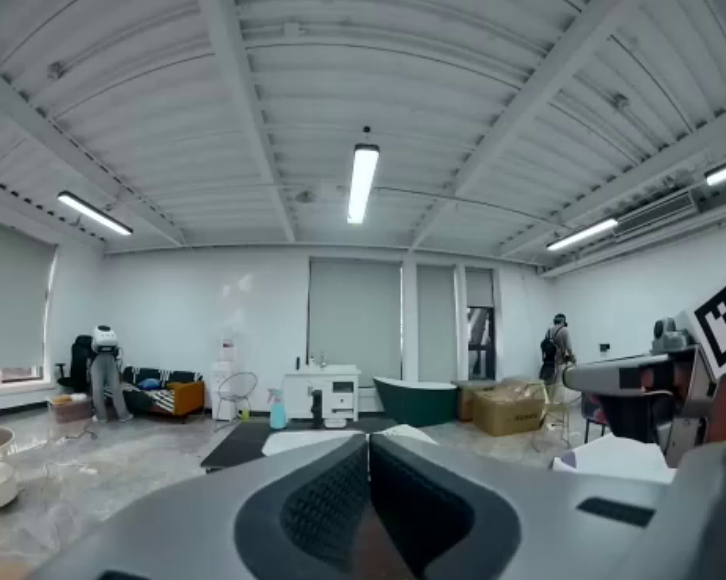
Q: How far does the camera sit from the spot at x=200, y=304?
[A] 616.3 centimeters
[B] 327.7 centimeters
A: B
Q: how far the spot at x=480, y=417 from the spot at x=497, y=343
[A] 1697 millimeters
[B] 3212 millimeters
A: A
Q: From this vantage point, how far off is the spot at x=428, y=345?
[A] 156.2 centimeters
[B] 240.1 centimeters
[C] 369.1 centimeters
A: C
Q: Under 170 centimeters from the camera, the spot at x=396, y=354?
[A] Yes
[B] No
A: B
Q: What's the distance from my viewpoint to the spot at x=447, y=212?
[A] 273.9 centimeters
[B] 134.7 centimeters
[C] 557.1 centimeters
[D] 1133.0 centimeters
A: A
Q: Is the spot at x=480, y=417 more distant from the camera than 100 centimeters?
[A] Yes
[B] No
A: A
